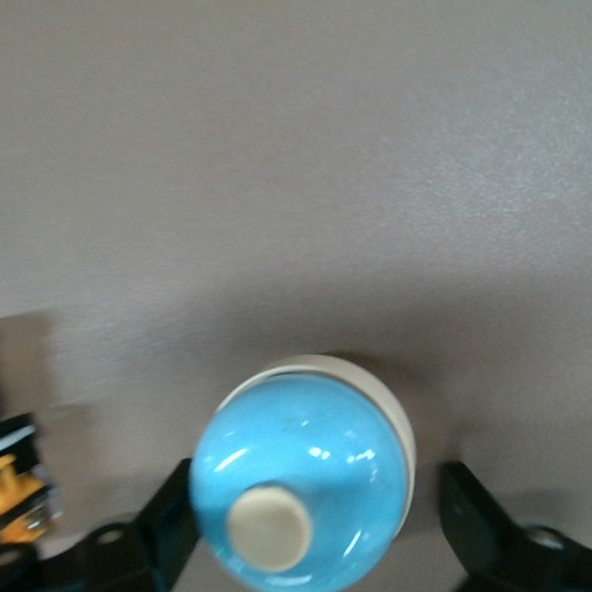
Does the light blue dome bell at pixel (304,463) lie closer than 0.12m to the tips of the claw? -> Yep.
